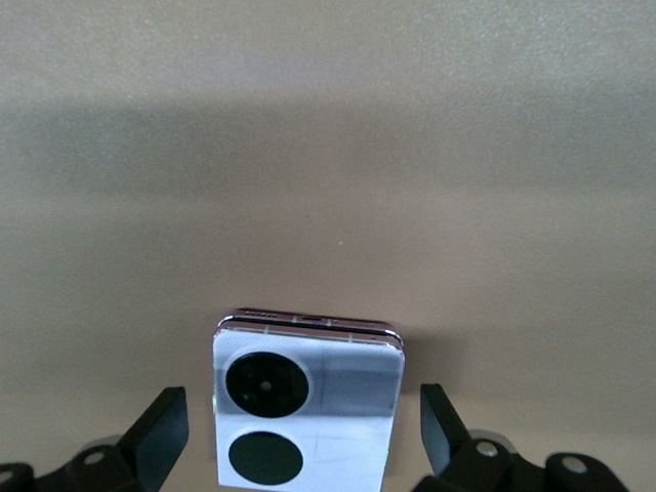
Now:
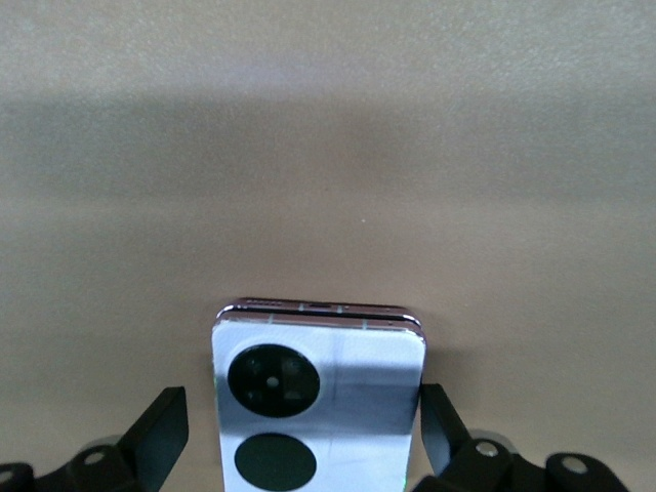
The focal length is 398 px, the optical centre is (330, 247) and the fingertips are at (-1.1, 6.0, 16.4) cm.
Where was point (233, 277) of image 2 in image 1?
[232, 283]
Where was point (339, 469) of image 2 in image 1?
[324, 467]
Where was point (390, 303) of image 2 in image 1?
[375, 317]
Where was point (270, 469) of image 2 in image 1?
[261, 465]
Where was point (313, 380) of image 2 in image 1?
[303, 386]
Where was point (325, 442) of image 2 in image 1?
[311, 441]
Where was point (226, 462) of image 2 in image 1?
[220, 457]
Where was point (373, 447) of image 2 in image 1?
[355, 447]
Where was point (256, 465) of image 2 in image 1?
[249, 461]
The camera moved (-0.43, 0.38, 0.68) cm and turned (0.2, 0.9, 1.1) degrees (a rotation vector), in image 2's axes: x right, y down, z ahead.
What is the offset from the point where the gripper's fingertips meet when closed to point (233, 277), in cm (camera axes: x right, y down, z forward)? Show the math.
Match in image 1: (232, 283)
Lens distortion: small
Corrected for the turn = (232, 283) rotated by (-0.2, -0.9, -1.1) degrees = (226, 286)
Shift in y = 286 − 277 = 9 px, too small to triangulate
Depth ≈ 14.6 cm
Right of the camera = (x − centre x) × depth / focal length = (233 − 330) × 14.6 / 398 = -3.6 cm
Down from the camera = (y − centre y) × depth / focal length = (277 − 247) × 14.6 / 398 = 1.1 cm
From the fingertips = (right, down, depth) − fingertips = (-3.6, 1.1, 14.6) − (-1.1, 6.0, 16.4) = (-2.5, -4.9, -1.8) cm
If I closed now, would that point be between the fingertips? no
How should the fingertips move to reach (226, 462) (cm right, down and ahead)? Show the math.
Match in image 1: (220, 457)
Lens distortion: small
Corrected for the turn = (220, 457) rotated by (-0.2, -0.9, -1.1) degrees = (217, 462)
Shift in x = 217 − 226 = -9 px, too small to triangulate
Depth ≈ 15.4 cm
Right of the camera = (x − centre x) × depth / focal length = (226 − 330) × 15.4 / 398 = -4.0 cm
Down from the camera = (y − centre y) × depth / focal length = (462 − 247) × 15.4 / 398 = 8.3 cm
From the fingertips = (right, down, depth) − fingertips = (-4.0, 8.3, 15.4) − (-1.1, 6.0, 16.4) = (-2.9, 2.3, -1.0) cm
If I closed now, would that point be between the fingertips? no
